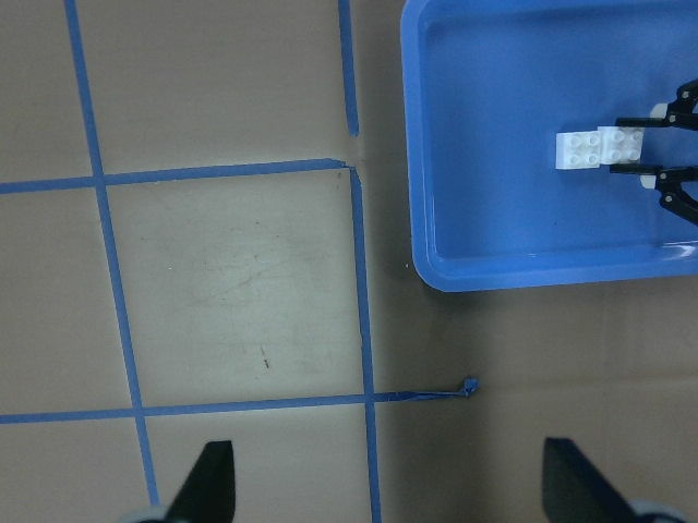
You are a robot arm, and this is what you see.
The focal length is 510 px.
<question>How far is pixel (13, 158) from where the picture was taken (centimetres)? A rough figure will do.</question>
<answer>about 47 centimetres</answer>
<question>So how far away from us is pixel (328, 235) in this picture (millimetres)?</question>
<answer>about 486 millimetres</answer>
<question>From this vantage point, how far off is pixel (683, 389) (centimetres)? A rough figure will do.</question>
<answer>about 52 centimetres</answer>
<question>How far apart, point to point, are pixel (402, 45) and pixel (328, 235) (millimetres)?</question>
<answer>about 180 millimetres</answer>
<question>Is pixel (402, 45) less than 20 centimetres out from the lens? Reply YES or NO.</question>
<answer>NO</answer>
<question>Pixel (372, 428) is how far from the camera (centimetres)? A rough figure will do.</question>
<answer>about 53 centimetres</answer>
